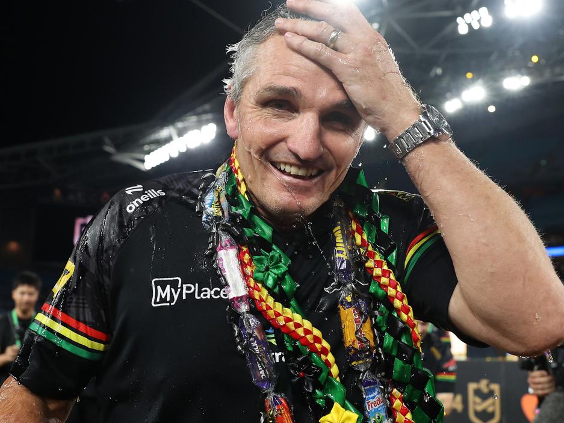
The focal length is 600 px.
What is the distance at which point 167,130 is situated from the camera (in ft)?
55.6

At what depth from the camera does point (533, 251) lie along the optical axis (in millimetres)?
1370

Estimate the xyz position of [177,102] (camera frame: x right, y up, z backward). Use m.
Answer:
(-2.64, 2.76, -15.36)

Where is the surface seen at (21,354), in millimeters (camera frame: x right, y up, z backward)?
(-703, -387, -1665)

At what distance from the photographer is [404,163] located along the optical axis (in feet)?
4.86

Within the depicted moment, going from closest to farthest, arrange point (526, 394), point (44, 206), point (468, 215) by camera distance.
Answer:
point (468, 215) < point (526, 394) < point (44, 206)

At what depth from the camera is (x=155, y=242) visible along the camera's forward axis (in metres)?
1.68

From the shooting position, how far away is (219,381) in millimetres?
1525

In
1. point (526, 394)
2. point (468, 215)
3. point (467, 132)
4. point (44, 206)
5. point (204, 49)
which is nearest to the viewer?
point (468, 215)

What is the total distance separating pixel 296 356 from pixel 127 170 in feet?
70.5

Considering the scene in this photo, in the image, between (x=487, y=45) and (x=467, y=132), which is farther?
(x=467, y=132)

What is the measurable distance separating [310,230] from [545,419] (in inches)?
136

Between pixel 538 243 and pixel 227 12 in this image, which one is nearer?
pixel 538 243

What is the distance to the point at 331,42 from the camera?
1.53 m

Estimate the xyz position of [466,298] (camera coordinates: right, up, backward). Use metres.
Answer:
(0.45, -0.21, -1.45)

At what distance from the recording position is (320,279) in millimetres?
1709

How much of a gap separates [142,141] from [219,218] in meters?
16.9

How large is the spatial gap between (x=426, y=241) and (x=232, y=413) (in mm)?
693

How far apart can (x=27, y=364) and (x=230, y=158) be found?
82cm

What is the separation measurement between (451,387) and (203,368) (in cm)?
599

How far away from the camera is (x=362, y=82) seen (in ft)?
4.89

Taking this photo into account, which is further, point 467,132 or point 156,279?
point 467,132

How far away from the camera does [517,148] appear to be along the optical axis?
81.0 ft
